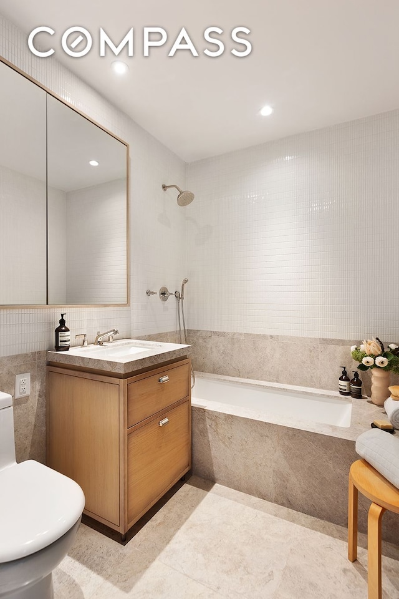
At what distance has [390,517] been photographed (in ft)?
4.94

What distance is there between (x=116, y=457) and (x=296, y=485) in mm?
1035

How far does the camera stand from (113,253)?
2207 millimetres

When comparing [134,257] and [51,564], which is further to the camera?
[134,257]

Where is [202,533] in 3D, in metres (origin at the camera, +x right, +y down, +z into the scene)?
(0.01, 1.21, 1.58)

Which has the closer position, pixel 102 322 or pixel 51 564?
pixel 51 564

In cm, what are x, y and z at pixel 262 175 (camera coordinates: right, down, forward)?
(57, -111, 272)

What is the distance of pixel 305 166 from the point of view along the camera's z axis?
254 cm

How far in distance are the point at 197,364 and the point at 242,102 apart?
2243 millimetres

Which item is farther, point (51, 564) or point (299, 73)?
point (299, 73)

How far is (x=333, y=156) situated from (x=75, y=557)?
10.0 ft

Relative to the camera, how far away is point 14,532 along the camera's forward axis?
0.92m

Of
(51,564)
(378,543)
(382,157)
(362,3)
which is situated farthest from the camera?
(382,157)

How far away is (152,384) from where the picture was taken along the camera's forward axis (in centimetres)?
169

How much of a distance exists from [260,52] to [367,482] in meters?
2.26

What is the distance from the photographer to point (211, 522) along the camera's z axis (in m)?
1.66

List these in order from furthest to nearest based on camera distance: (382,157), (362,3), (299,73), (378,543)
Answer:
(382,157) → (299,73) → (362,3) → (378,543)

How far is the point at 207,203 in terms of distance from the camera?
3000mm

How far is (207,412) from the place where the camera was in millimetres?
2039

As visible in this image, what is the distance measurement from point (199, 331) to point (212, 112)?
1883 millimetres

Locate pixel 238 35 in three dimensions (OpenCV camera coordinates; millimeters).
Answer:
(213, -1439, 1660)

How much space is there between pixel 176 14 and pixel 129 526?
2.58 metres

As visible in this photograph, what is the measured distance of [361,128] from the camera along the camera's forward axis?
2350mm
